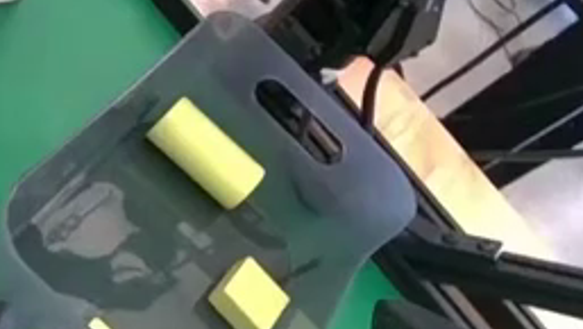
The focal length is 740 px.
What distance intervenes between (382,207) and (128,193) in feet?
0.410

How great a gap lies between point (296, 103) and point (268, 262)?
0.275 ft

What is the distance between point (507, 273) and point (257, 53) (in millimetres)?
179

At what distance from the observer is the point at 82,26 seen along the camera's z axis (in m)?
0.404

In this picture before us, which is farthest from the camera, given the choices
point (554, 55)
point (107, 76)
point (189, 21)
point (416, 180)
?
point (554, 55)

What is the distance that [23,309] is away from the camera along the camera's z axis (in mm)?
236

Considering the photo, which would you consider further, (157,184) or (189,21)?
(189,21)

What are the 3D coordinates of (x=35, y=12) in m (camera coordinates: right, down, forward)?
(-0.139, -0.084, 0.387)

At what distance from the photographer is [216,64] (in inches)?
14.79

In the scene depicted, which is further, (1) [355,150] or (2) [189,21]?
(2) [189,21]

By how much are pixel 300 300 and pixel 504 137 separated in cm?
55.3

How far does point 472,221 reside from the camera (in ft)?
1.824

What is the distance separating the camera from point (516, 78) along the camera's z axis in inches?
33.44

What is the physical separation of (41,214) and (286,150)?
0.132 meters

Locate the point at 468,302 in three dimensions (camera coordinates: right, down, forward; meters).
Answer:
(0.102, 0.083, 0.467)

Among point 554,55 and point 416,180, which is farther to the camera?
point 554,55

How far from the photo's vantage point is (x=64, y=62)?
38.2cm

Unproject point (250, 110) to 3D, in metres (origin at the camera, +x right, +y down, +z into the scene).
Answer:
(-0.022, -0.028, 0.385)

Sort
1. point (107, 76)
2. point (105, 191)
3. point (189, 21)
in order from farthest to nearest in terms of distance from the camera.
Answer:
point (189, 21) > point (107, 76) > point (105, 191)

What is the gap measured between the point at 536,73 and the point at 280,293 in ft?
1.824

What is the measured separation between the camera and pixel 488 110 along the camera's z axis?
86.7 centimetres

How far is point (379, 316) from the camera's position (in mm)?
107

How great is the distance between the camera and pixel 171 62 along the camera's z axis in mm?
329
